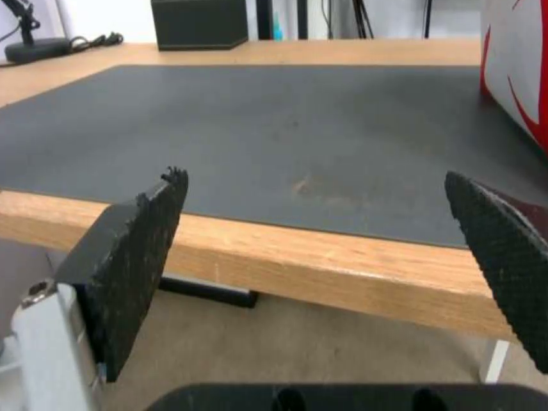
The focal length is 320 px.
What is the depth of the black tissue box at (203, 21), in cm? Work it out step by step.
True size ≈ 22.2 cm
Endpoints: (155, 25), (246, 18)
Size in pixels = sqrt((246 - 155)^2 + (25 - 18)^2) = 91 px
Distance from the camera = focal length * true size / size in pixels = 320 * 22.2 / 91 = 78.1 cm
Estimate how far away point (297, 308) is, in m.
1.224
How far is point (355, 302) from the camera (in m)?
0.220
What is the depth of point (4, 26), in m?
0.989
